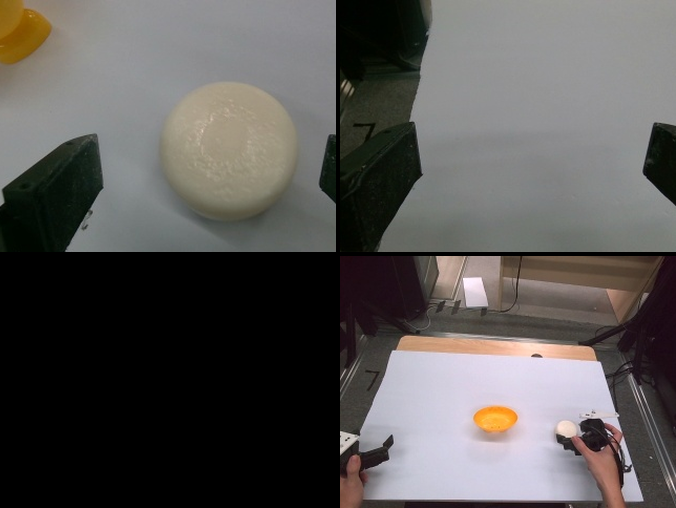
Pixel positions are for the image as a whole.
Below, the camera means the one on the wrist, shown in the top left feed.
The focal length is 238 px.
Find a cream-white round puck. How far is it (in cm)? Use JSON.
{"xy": [228, 148], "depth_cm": 10.2}
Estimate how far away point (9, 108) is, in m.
0.175
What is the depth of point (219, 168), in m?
0.100
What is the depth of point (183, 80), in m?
0.159
